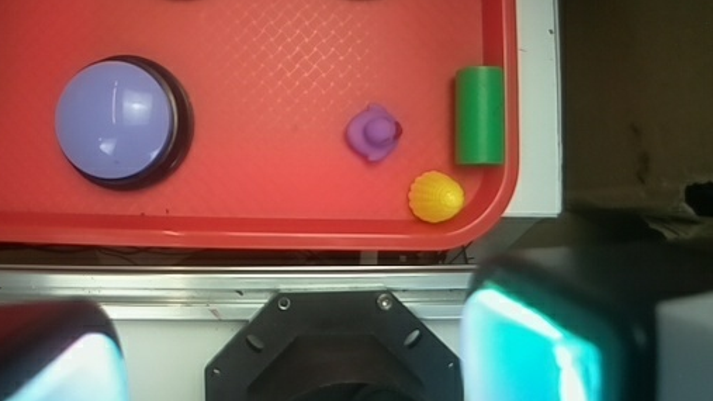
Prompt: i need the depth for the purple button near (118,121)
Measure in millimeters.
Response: Approximately 274 mm.

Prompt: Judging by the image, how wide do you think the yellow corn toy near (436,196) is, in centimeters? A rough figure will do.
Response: Best guess: 4 cm.

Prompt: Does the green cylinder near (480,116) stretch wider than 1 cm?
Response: yes

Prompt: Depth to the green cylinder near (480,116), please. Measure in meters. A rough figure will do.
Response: 0.28 m.

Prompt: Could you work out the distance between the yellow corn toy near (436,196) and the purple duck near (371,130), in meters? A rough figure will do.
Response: The distance is about 0.06 m.

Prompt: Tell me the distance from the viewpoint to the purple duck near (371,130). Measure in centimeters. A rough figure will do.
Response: It's 29 cm away.

